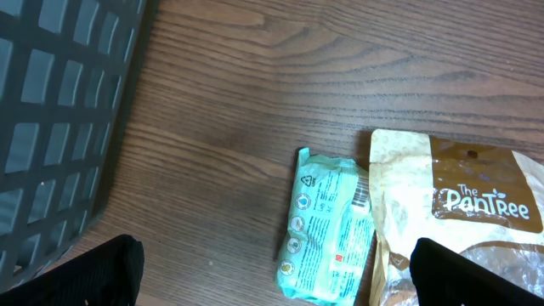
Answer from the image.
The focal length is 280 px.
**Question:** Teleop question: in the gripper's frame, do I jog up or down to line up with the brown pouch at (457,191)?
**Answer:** down

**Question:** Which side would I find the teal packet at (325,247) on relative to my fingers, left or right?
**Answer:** right

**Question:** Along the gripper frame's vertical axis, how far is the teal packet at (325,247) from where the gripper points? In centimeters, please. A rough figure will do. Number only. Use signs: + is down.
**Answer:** 10

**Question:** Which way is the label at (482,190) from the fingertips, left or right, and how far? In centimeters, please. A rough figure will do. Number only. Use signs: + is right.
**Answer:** 15

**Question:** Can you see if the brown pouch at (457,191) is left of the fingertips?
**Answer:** no

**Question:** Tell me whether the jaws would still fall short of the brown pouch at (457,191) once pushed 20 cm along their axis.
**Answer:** no

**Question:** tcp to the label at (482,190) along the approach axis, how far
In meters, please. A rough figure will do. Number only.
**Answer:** 0.09

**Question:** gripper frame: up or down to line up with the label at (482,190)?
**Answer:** down

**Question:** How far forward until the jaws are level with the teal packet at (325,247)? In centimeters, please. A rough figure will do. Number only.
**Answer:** 10

